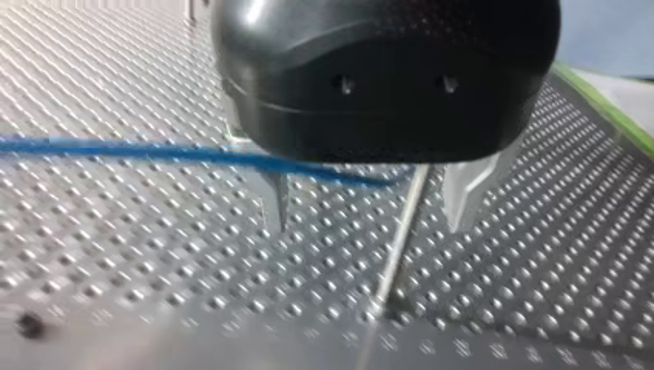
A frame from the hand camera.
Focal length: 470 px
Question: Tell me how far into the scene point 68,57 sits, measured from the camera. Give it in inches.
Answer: 18.1

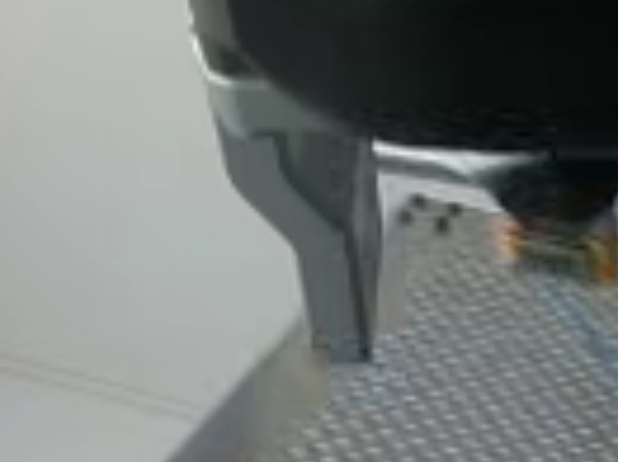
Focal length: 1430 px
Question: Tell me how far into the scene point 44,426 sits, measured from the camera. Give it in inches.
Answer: 79.3

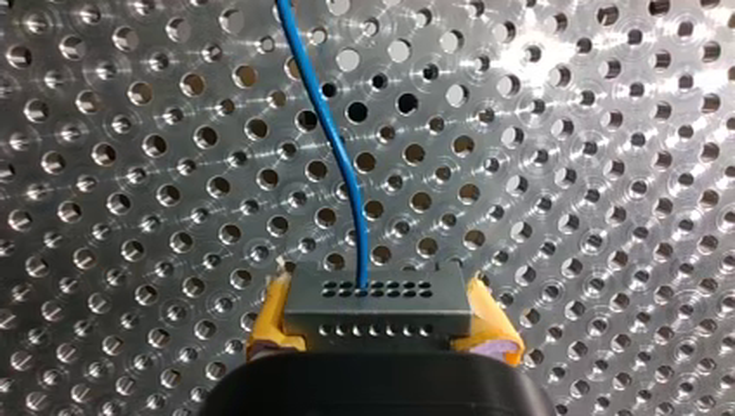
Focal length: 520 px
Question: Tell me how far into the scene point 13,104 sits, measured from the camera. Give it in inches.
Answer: 7.8

